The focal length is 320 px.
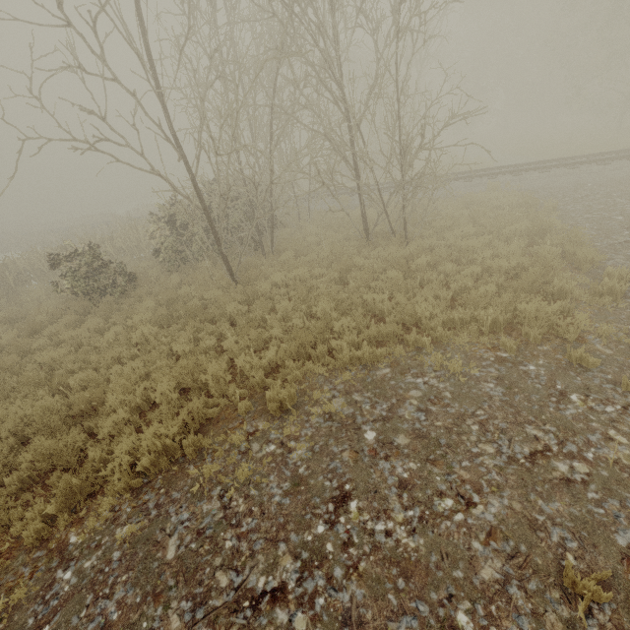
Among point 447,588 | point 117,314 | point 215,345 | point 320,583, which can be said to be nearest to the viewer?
point 447,588

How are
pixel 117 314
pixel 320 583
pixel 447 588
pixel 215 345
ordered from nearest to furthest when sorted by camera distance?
pixel 447 588 → pixel 320 583 → pixel 215 345 → pixel 117 314

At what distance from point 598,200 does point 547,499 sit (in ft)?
42.3

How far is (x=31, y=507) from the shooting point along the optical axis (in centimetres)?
469

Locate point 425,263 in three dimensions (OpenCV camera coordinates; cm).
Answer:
(300, -140, 852)

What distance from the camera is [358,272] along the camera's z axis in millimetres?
9008

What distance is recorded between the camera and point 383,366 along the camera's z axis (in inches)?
234

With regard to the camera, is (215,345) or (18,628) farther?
(215,345)

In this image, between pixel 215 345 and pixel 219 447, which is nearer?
pixel 219 447

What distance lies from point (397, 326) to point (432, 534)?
366cm

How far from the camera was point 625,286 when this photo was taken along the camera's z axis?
245 inches

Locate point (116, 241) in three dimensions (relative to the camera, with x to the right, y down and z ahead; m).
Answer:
(-10.37, -3.83, 16.47)

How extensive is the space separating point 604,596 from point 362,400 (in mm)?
3259

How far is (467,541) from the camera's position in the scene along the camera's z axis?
3303mm

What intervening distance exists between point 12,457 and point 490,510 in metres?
7.48

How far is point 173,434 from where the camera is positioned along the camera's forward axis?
5.08 metres

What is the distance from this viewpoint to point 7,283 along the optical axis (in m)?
14.8

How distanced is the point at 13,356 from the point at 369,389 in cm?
952

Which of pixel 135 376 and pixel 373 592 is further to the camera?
pixel 135 376

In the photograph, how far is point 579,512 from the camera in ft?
10.9

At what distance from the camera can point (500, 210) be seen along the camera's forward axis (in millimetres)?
12070

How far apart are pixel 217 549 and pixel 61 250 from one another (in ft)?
60.1

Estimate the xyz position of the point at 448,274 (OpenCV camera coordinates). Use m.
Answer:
(3.52, -1.08, 8.31)
